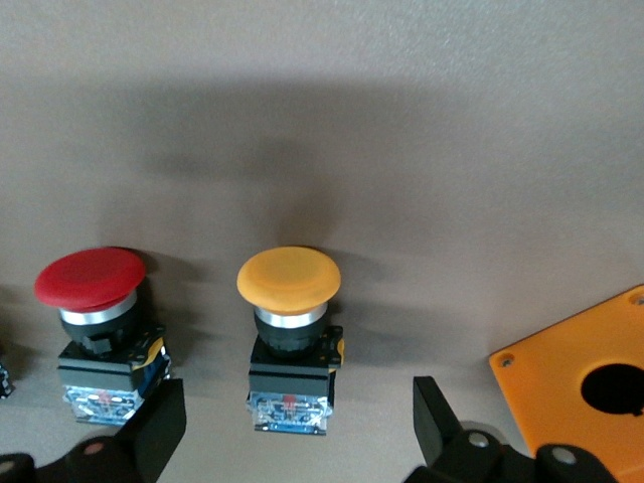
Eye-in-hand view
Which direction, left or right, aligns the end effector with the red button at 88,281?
left

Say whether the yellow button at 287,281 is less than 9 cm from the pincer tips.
yes

